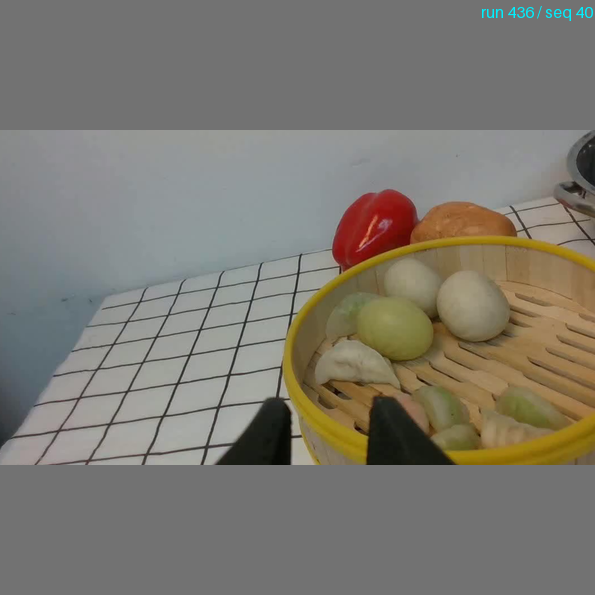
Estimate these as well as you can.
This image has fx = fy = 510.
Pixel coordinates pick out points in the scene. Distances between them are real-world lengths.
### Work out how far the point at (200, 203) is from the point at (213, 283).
0.088 m

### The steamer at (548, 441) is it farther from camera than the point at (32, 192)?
No

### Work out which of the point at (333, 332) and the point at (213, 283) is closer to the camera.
The point at (333, 332)

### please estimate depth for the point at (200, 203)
0.560 m

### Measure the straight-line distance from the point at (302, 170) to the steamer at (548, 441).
0.389 m

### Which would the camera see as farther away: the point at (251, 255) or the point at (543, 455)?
The point at (251, 255)

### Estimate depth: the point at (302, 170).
0.536 m

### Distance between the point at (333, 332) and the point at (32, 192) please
0.387 m

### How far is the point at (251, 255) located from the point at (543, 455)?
0.423 m

